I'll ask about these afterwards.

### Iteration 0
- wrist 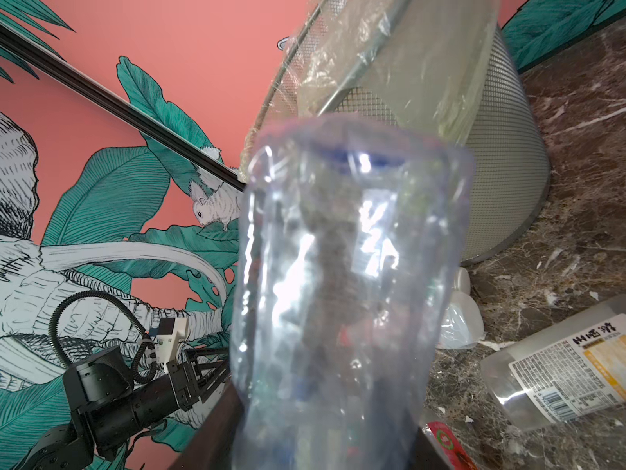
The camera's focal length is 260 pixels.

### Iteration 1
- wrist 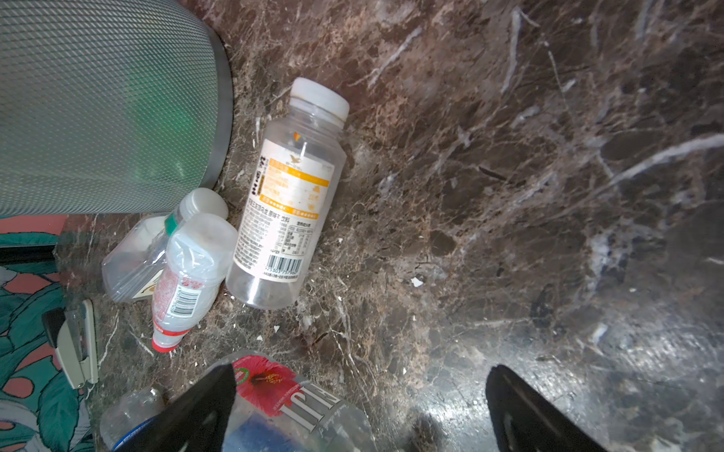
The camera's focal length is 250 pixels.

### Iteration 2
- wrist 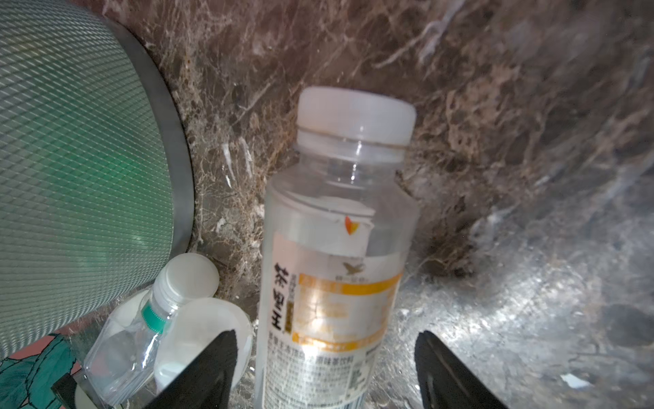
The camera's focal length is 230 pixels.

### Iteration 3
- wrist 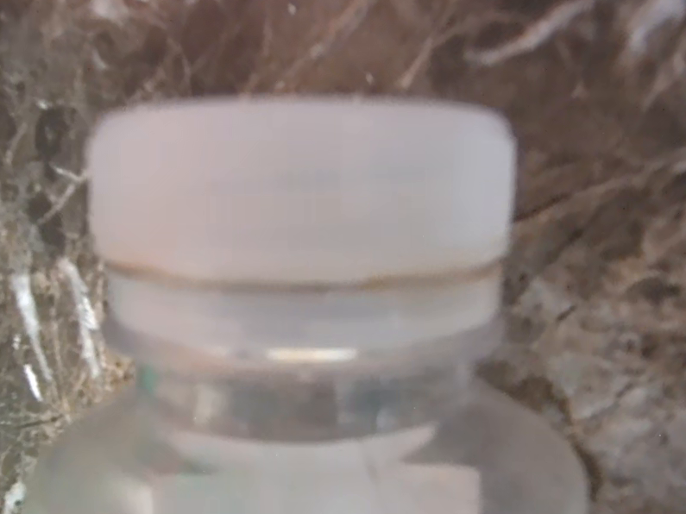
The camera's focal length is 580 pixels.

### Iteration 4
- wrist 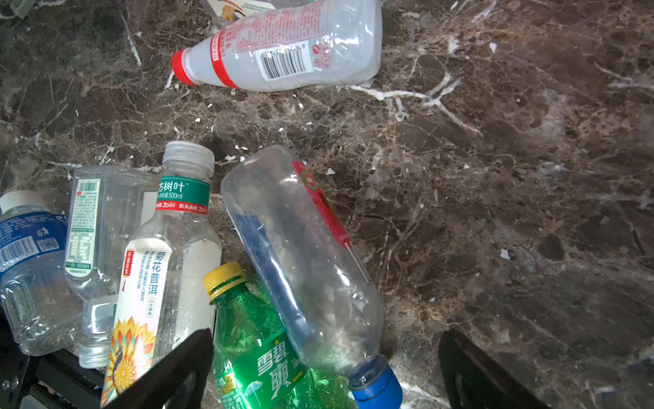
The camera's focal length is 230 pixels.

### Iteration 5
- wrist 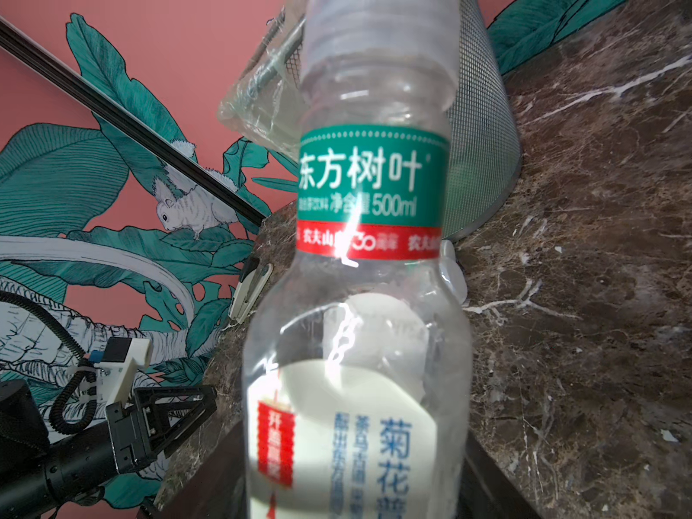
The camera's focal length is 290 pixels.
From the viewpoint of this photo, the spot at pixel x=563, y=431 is 23 cm away.
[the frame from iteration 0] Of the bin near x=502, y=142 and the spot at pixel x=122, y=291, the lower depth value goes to the bin near x=502, y=142.
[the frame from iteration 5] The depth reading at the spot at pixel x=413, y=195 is 6 cm.
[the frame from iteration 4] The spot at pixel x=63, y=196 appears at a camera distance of 29 cm.
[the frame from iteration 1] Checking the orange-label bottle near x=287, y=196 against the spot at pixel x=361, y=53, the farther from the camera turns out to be the spot at pixel x=361, y=53.
